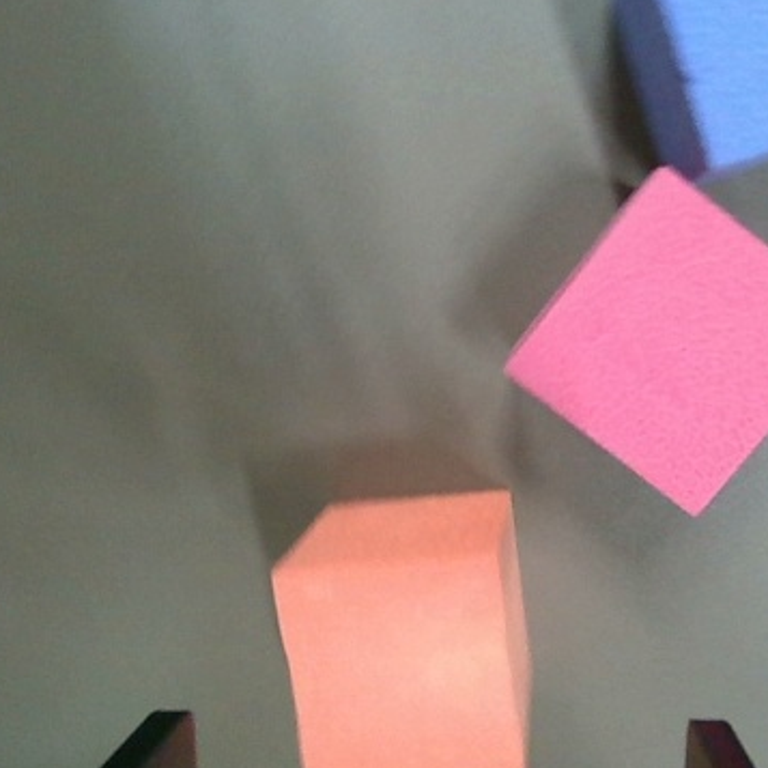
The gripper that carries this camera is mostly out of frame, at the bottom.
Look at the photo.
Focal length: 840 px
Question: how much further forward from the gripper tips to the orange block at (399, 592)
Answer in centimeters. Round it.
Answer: Along the tool axis, the orange block at (399, 592) sits beyond the tool tip by 3 cm.

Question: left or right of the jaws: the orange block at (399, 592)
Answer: Aligning the TCP with the orange block at (399, 592) requires a shift to the left.

